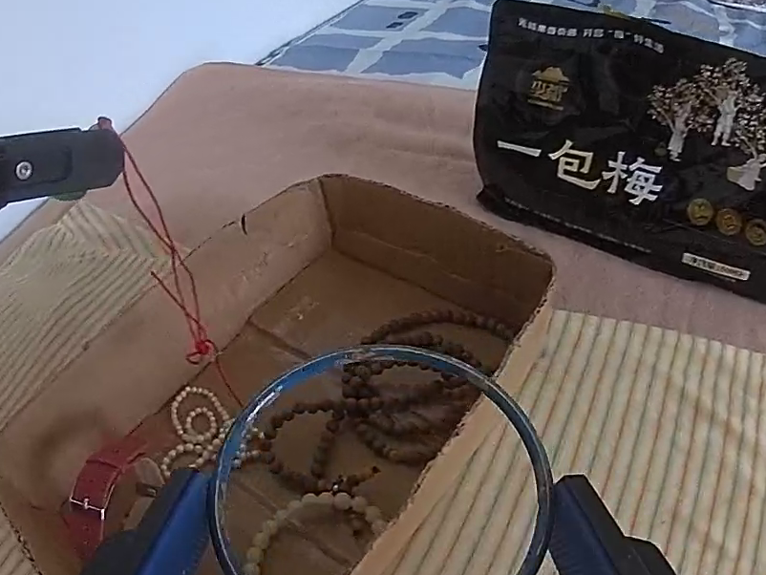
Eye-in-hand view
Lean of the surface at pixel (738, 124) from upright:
11 degrees
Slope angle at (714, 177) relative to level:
60 degrees
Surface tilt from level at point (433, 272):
74 degrees
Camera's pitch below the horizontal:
44 degrees
